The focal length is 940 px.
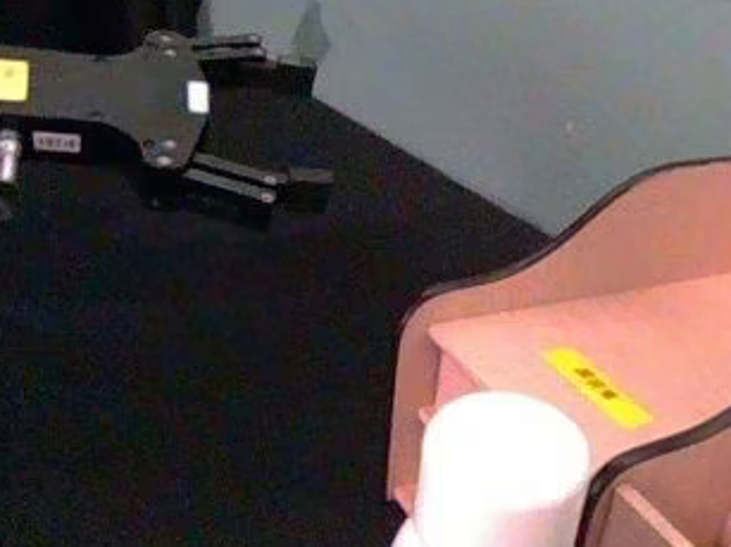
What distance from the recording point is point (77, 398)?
0.435m

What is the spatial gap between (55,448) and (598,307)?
23.4cm

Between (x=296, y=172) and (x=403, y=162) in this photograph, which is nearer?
(x=296, y=172)

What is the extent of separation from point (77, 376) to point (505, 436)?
0.307 m

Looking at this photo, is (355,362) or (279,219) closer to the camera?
(355,362)

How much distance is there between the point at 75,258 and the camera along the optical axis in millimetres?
556

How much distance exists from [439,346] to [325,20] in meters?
0.561

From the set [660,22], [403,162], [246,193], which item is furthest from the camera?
[403,162]

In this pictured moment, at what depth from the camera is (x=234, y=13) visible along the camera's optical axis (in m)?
1.000

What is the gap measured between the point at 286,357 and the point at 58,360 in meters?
0.110

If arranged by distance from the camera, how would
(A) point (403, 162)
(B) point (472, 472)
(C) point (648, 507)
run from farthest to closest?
(A) point (403, 162), (C) point (648, 507), (B) point (472, 472)

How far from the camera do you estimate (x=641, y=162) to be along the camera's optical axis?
56.7 cm

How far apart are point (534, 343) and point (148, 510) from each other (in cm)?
16.6

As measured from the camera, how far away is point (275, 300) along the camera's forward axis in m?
0.534

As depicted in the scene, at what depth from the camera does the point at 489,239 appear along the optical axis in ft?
2.082

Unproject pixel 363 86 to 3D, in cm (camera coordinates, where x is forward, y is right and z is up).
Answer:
(81.7, -0.1, 15.9)

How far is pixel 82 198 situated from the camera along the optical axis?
633 millimetres

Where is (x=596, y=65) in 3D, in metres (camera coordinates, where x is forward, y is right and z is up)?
(0.584, 0.145, 0.130)

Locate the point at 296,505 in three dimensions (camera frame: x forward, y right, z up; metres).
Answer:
(0.381, -0.028, -0.095)

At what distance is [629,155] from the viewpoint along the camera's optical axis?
1.883ft

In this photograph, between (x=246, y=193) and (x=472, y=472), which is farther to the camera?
(x=246, y=193)

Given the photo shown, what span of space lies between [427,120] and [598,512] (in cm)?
52.0

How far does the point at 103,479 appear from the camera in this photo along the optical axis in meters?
0.387
